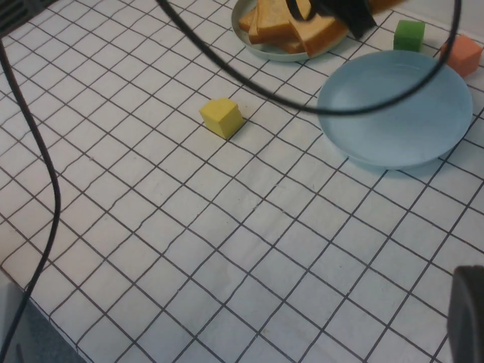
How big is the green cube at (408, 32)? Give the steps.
Real size ≈ 3.8 cm
Opposite edges: (407, 50), (410, 20)
Apparent size = √((410 - 407)² + (50 - 20)²) = 30 px
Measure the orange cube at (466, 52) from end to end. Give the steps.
Real size ≈ 4.6 cm
Opposite edges: (459, 74), (471, 39)
Apparent size = √((471 - 459)² + (74 - 39)²) = 37 px
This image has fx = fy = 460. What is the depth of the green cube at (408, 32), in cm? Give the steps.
Depth = focal length × real size / apparent size = 460 × 3.8 / 30 = 58.3 cm
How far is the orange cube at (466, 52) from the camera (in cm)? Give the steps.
Depth = focal length × real size / apparent size = 460 × 4.6 / 37 = 57.2 cm
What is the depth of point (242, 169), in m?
0.56
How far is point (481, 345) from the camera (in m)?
0.08
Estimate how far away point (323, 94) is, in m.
0.59
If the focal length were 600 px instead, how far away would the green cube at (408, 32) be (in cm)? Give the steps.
Depth = focal length × real size / apparent size = 600 × 3.8 / 30 = 76.0 cm
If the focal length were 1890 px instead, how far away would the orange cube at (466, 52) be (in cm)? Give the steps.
Depth = focal length × real size / apparent size = 1890 × 4.6 / 37 = 235.0 cm
